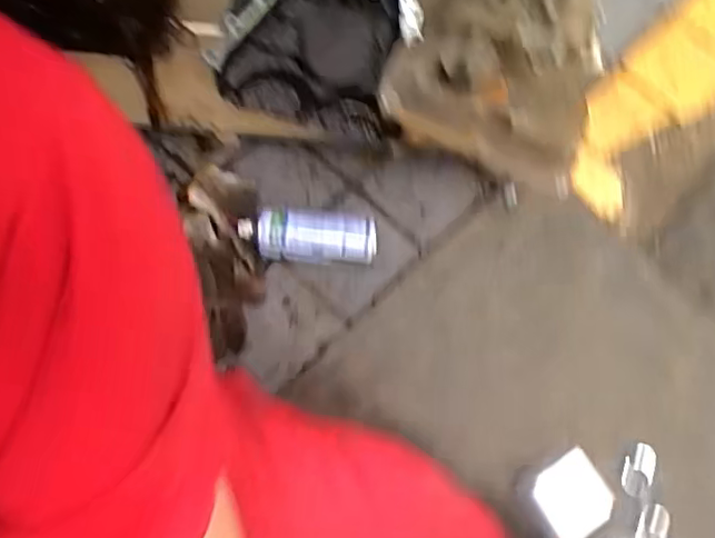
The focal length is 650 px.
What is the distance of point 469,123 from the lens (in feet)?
2.21

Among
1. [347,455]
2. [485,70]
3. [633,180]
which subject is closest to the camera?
[347,455]

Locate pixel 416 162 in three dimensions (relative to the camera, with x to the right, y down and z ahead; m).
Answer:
(0.087, -0.158, 0.970)

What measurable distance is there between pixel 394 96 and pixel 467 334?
394 millimetres

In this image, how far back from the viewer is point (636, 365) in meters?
0.90

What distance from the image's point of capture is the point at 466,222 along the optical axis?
0.96 metres

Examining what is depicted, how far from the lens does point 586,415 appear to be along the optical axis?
2.892 ft

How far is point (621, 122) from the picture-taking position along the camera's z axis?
3.413 feet

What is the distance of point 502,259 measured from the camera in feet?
3.09

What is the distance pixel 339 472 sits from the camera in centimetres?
55.4

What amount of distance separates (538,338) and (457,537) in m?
0.41

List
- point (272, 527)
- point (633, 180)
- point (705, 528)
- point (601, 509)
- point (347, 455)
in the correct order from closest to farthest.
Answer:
point (272, 527) → point (347, 455) → point (601, 509) → point (705, 528) → point (633, 180)

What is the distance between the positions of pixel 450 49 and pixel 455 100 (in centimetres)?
4.8

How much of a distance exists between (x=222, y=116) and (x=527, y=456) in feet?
2.08

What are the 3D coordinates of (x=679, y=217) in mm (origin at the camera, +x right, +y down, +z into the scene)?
(542, -87, 1101)

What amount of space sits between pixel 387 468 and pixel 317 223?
0.40 meters

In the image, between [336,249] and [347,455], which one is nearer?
[347,455]

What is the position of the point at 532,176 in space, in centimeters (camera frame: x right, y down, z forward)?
(19.1, -10.2, 71.6)

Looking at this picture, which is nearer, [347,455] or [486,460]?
[347,455]

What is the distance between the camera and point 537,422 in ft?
2.95

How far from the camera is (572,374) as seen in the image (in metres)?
0.90

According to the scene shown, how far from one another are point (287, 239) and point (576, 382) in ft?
1.45

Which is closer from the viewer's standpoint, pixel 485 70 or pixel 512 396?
pixel 485 70
